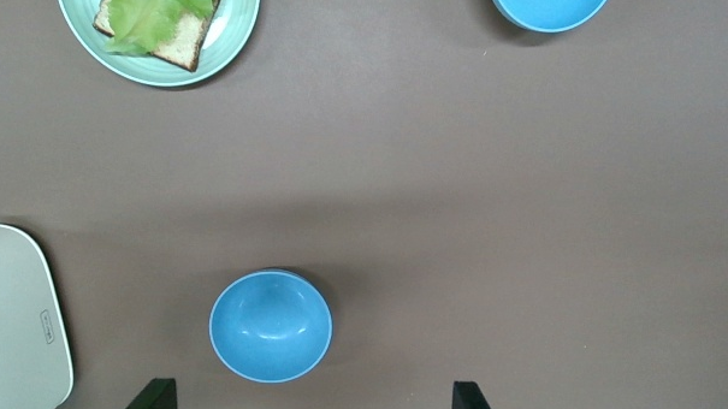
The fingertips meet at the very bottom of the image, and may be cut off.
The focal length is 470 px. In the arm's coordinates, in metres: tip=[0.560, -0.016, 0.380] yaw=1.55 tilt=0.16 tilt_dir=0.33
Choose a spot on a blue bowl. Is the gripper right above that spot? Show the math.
Blue bowl: at (268, 320)
Spot straight below the gripper: (318, 188)
Error right in the picture ≈ -0.064 m
Error up in the picture ≈ -0.156 m
Picture right, in the arm's axes = (cos(yaw), sin(yaw)) = (cos(1.55), sin(1.55)) = (0.021, 1.000)
Picture up, in the arm's axes = (-sin(yaw), cos(yaw)) = (-1.000, 0.021)
Move = error right * picture right + error up * picture up = -0.064 * (0.021, 1.000) + (-0.156) * (-1.000, 0.021) = (0.155, -0.067) m
Target = tip + move = (0.560, -0.016) + (0.155, -0.067) = (0.715, -0.083) m
Length of the move = sqrt(0.155^2 + (-0.067)^2) = 0.169 m
Lined up (within 0.02 m)? 0.169 >= 0.02, so no
